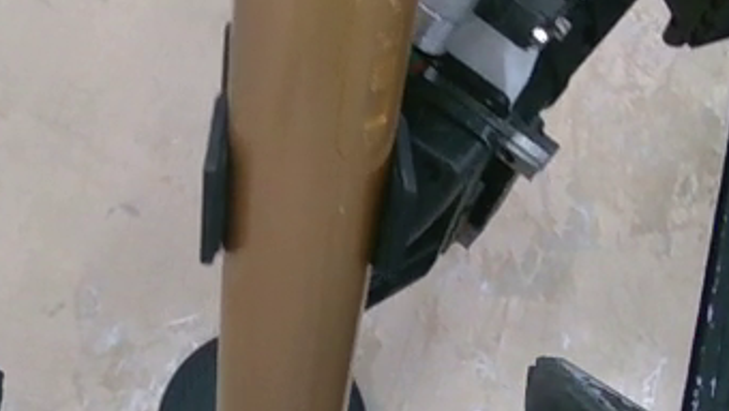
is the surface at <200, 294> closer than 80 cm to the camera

Yes.

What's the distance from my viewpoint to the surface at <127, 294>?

50.5 cm.

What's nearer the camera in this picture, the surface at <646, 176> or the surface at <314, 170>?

The surface at <314, 170>.

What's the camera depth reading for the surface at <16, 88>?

55.3 cm.

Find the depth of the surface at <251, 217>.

17.7 cm.

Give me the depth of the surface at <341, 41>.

15.6 cm.

